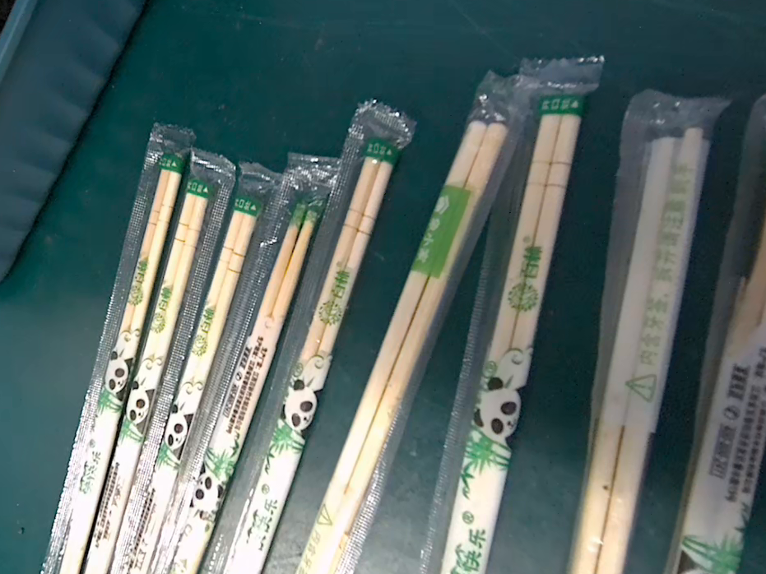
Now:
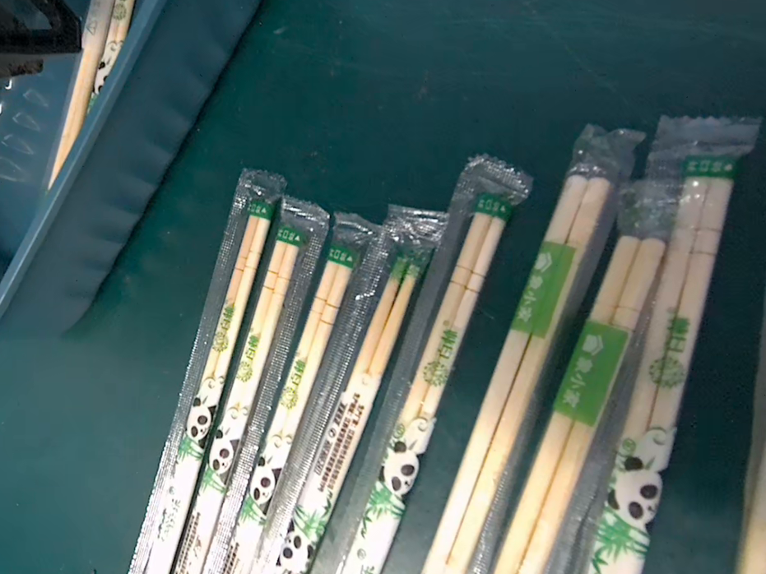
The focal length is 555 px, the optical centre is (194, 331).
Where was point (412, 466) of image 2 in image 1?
[310, 402]
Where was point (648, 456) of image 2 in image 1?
[507, 376]
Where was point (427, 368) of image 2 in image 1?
[323, 308]
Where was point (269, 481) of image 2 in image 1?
[182, 427]
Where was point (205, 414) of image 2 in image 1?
[122, 367]
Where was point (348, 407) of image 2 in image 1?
[253, 350]
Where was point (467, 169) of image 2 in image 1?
[357, 115]
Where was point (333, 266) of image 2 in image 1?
[239, 216]
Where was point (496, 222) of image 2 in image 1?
[384, 166]
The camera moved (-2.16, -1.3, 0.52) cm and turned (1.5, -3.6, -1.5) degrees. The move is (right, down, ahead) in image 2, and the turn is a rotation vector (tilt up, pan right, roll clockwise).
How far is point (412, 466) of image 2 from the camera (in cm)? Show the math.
Same point in image 1: (310, 402)
Lens distortion: small, but non-square pixels can throw off triangulation
Depth by eye ≈ 19.1 cm
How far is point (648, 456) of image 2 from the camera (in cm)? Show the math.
Same point in image 1: (507, 376)
Lens distortion: small
Without the rotation = (507, 376) rotated by (-1.5, 3.6, 1.5) degrees = (554, 402)
Shift in x = 554 - 648 = -94 px
Pixels from centre = 554 - 194 = 360 px
Depth = (focal length × move right - pixels from centre × move ahead) / shift = (555 × (-2.16) - 360 × 0.52) / (-94) = (-1198.8 - 187.2) / (-94) = -1386 / (-94) = 14.7 cm
